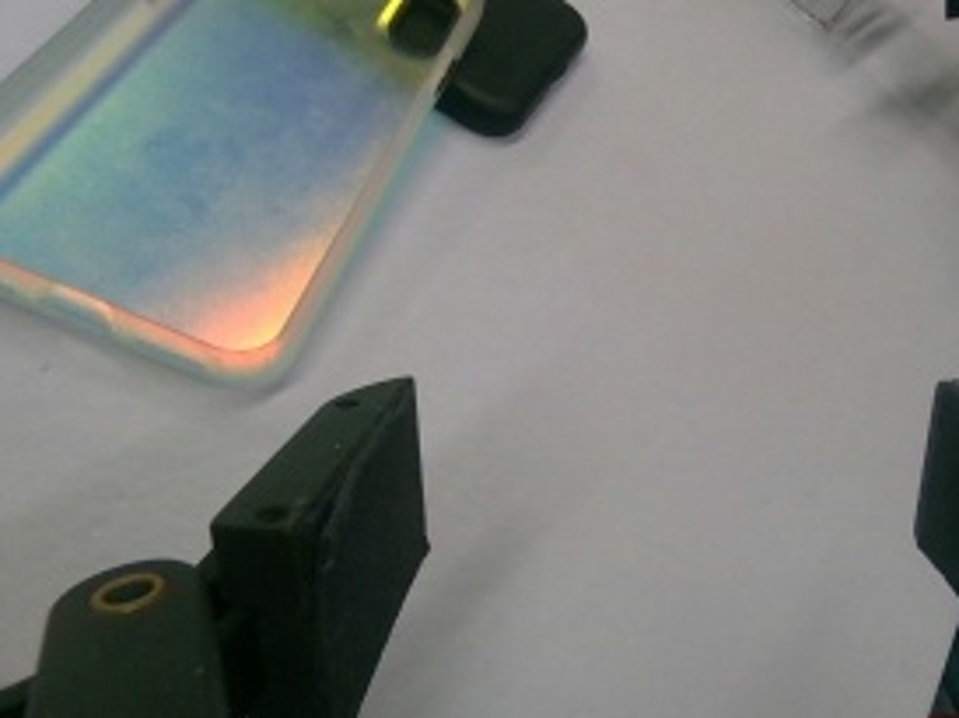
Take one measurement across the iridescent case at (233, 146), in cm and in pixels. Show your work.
Real size ≈ 8.2 cm
Opposite edges: (47, 46), (370, 221)
Size in pixels = √((370 − 47)² + (221 − 46)²) = 367 px
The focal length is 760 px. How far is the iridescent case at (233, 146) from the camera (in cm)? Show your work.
Distance = focal length × real size / size in pixels = 760 × 8.2 / 367 = 17.0 cm
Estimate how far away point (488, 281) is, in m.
0.193
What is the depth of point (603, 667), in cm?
15.4
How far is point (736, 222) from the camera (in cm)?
25.1
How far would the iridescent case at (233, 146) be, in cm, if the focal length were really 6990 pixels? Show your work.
Distance = focal length × real size / size in pixels = 6990 × 8.2 / 367 = 156.2 cm
